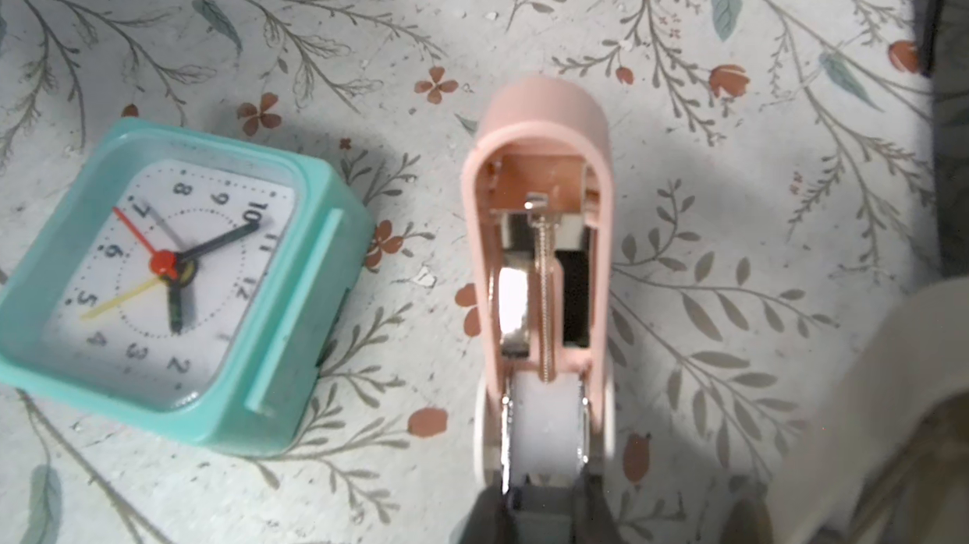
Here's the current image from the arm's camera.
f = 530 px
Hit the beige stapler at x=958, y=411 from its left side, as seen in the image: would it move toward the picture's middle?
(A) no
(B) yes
(A) no
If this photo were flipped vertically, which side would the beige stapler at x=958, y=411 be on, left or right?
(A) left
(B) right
(B) right
